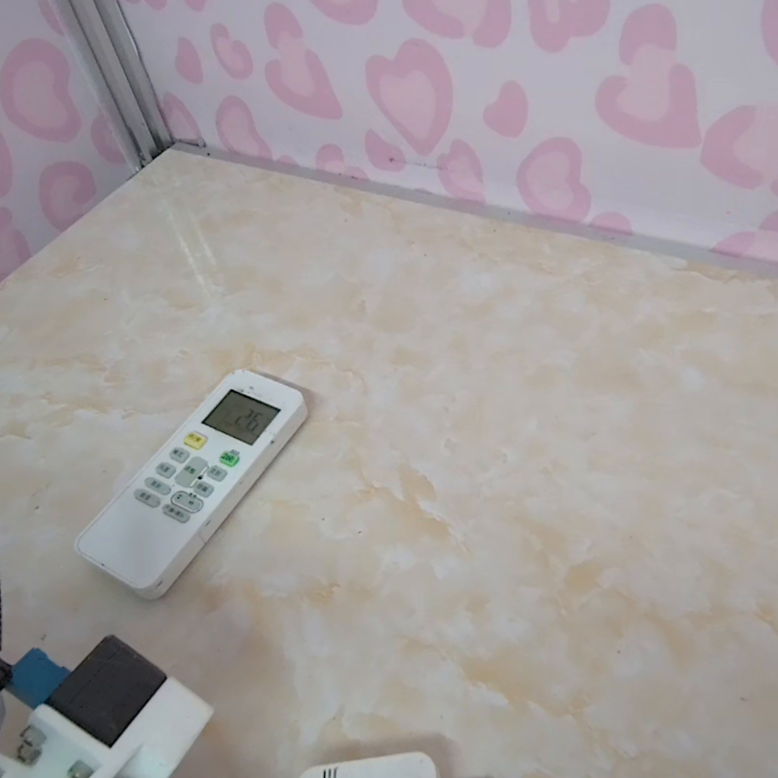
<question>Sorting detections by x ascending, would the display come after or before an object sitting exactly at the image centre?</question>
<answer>before</answer>
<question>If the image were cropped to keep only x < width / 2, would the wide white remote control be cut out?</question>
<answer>no</answer>
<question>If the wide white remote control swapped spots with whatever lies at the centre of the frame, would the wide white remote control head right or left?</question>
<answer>right</answer>
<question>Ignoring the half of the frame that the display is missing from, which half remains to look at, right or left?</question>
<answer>left</answer>
